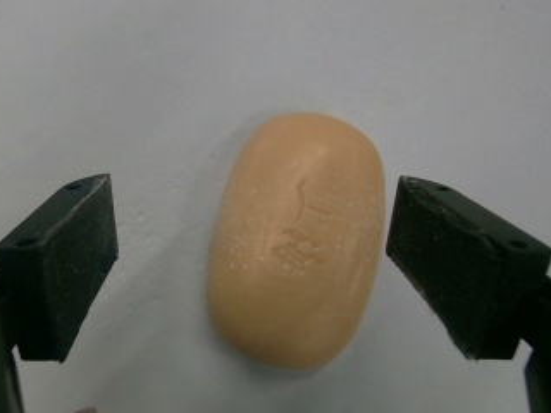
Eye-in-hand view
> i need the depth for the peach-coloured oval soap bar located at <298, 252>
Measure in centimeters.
12.3 centimeters, roughly.
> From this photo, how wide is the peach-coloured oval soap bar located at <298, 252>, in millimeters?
Probably around 57 millimeters.
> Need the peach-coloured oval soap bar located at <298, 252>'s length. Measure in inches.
Around 3.5 inches long.
